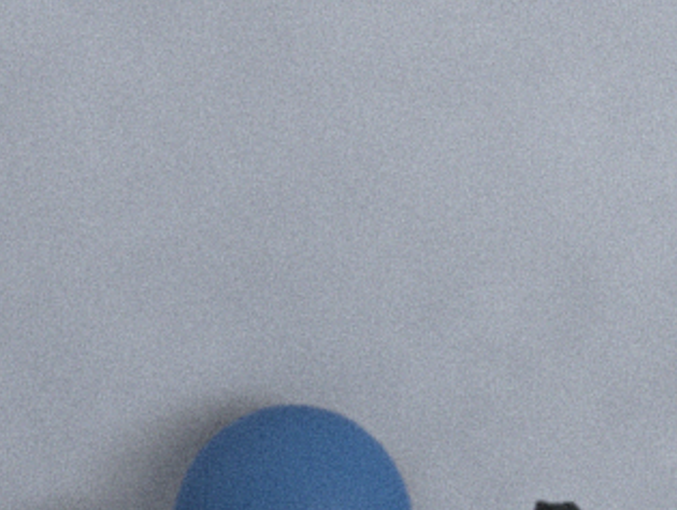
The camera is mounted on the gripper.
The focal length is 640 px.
Give me the depth of pixel 282,11. Reply in plain English.
=> Close to 4.2in.
Pixel 525,132 closer than 8in to the lens? Return a boolean.
=> true
Checking: how far is pixel 37,239 from my camera right now? Reply in plain English.
=> Estimated at 4.3in.
Between pixel 56,351 and pixel 308,63, how far is it? Reply in plain English.
=> It comes to 2.7in.
How far would I have to move to get from pixel 525,132 to pixel 592,500 in a straight line? Reply in plain English.
=> About 3.6in, straight-line.
Tell me the distance from the viewpoint to pixel 297,106. Reply in plain English.
=> It's 4.4in away.
I need to know if pixel 592,500 is closer than 10in to the camera. Return a boolean.
=> true
Along the viewing direction, how far away is pixel 56,351? Reply in plain English.
=> It's roughly 4.6in from the lens.
